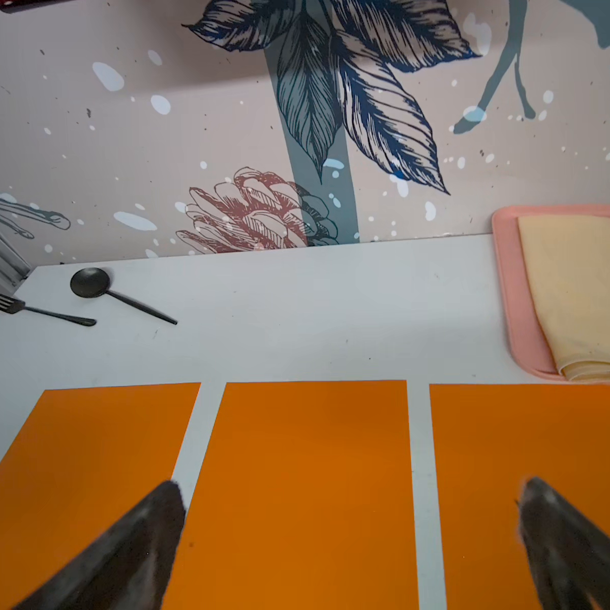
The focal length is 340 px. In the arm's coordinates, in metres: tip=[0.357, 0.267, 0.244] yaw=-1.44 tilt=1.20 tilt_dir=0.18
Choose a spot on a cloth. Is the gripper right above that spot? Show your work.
Cloth: at (597, 296)
Where the gripper would land: (388, 583)
Gap right in the image ≈ 0.262 m
Gap up in the image ≈ 0.248 m
Image right, in the arm's axes = (cos(yaw), sin(yaw)) = (cos(-1.44), sin(-1.44)) = (0.130, -0.991)
Image up, in the arm's axes = (-sin(yaw), cos(yaw)) = (0.991, 0.130)
Move = gap right × image right + gap up × image up = 0.262 × (0.130, -0.991) + 0.248 × (0.991, 0.130) = (0.280, -0.227) m
New position = tip + move = (0.357, 0.267) + (0.280, -0.227) = (0.637, 0.040) m
Distance to move = √(0.280² + (-0.227)²) = 0.360 m
Lined up (within 0.02 m)? 0.360 ≥ 0.02, so no
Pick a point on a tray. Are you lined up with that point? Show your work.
Tray: at (521, 305)
Where the gripper would land: (388, 583)
Gap right in the image ≈ 0.177 m
Gap up in the image ≈ 0.246 m
Image right, in the arm's axes = (cos(yaw), sin(yaw)) = (cos(-1.44), sin(-1.44)) = (0.130, -0.991)
Image up, in the arm's axes = (-sin(yaw), cos(yaw)) = (0.991, 0.130)
Move = gap right × image right + gap up × image up = 0.177 × (0.130, -0.991) + 0.246 × (0.991, 0.130) = (0.267, -0.143) m
New position = tip + move = (0.357, 0.267) + (0.267, -0.143) = (0.624, 0.124) m
Distance to move = √(0.267² + (-0.143)²) = 0.303 m
Lined up (within 0.02 m)? 0.303 ≥ 0.02, so no
